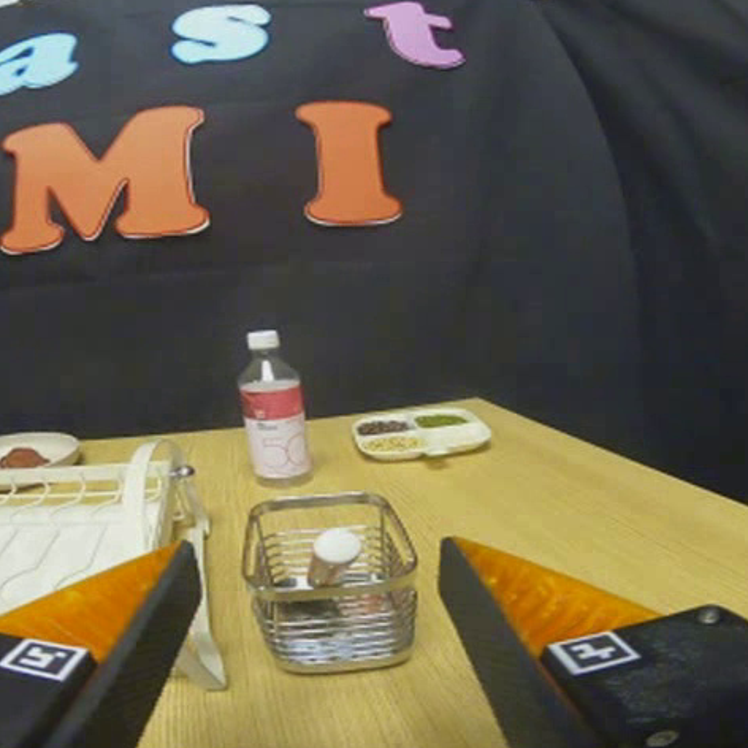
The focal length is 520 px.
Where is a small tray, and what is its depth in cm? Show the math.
Position in the image: (433, 439)
Endpoints: (353, 439), (486, 426)
Size in pixels = sqrt((486 - 353)^2 + (439 - 426)^2) = 134 px
True size: about 16.2 cm
Depth = focal length * true size / size in pixels = 520 * 16.2 / 134 = 62.9 cm
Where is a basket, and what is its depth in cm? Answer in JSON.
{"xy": [341, 625], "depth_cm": 23.0}
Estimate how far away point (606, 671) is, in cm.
6.6
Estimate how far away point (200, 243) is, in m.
0.748
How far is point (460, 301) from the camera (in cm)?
80.8
